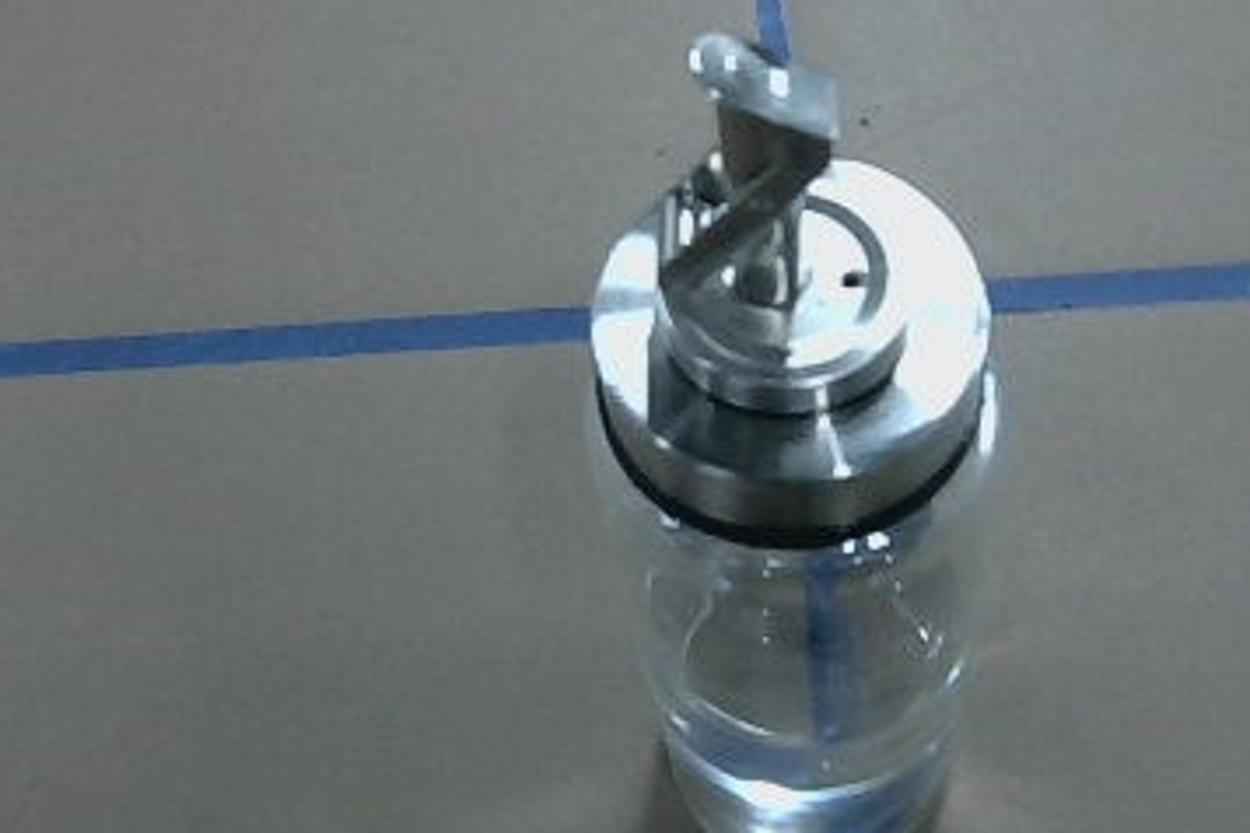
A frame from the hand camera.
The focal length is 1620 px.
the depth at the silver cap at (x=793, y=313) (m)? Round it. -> 0.20
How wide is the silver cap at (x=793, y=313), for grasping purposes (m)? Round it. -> 0.05
